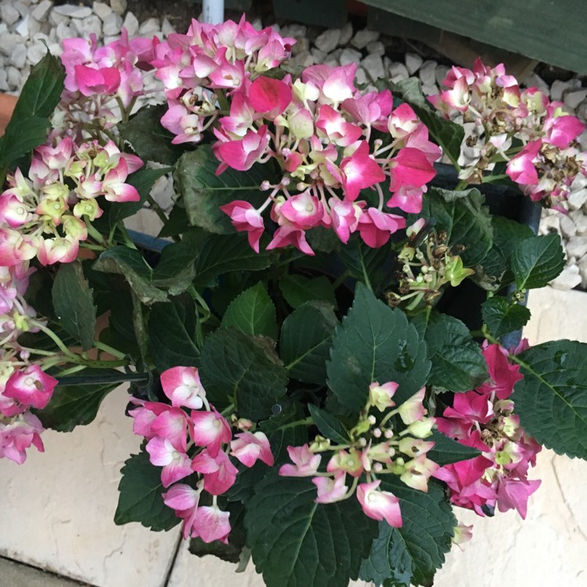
1. Check whether the distance from the camera to the green leaf at x=375, y=352 exceeds 0.3 meters. (yes/no)
yes
2. Give the depth of the pale pink floret at x=183, y=505 relative to the camera. Reply in plain English.
The camera is separated from the pale pink floret at x=183, y=505 by 0.643 meters.
3. The hydrangea flower cluster at x=324, y=156 — depth? Reply in plain English.
The camera is separated from the hydrangea flower cluster at x=324, y=156 by 0.582 meters.
4. Report the point-to-point distance between the pale pink floret at x=183, y=505 and the green leaf at x=375, y=352. Reply in plain English.
A straight line from the pale pink floret at x=183, y=505 to the green leaf at x=375, y=352 would be 0.168 meters long.
